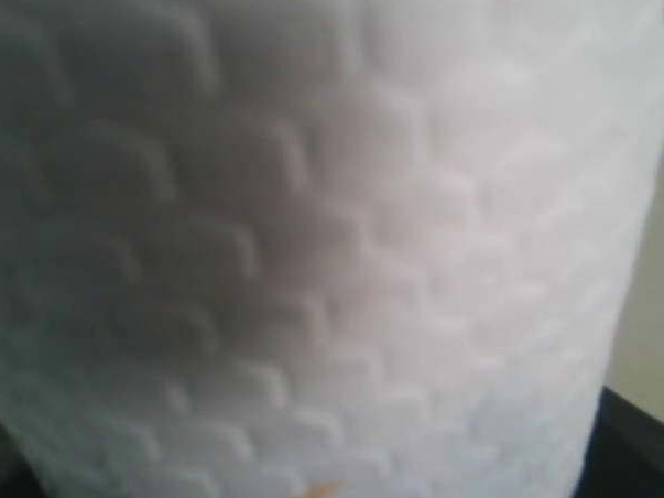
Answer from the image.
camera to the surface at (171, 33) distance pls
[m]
roughly 0.040 m
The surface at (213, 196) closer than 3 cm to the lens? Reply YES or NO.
NO
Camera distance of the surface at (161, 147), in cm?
roughly 4.3 cm
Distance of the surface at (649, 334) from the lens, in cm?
roughly 29.1 cm
